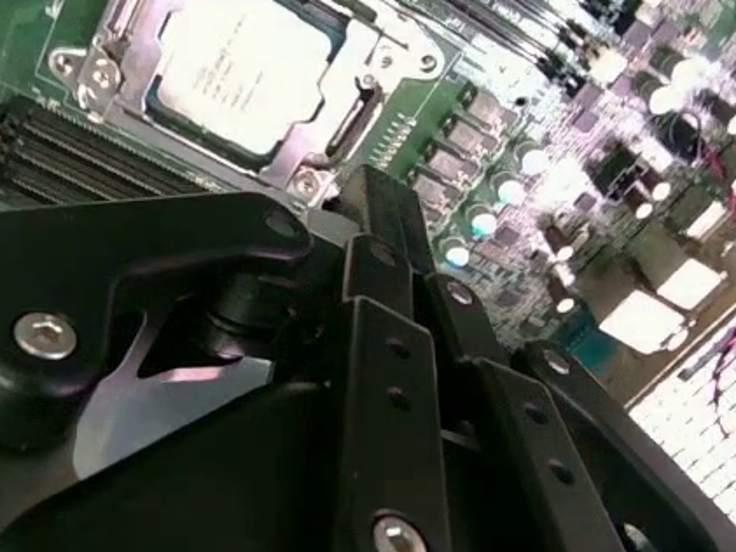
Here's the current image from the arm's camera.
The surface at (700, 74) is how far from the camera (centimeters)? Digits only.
21.5
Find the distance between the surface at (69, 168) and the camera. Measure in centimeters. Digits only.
21.7
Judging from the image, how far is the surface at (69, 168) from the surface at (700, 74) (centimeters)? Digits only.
20.0
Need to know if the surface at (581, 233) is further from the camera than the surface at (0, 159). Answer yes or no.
yes
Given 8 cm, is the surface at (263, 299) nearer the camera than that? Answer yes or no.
no
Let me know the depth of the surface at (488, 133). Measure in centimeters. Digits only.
22.2
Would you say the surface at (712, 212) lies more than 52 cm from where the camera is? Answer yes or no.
no
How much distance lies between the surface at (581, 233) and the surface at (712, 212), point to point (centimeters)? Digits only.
4.1
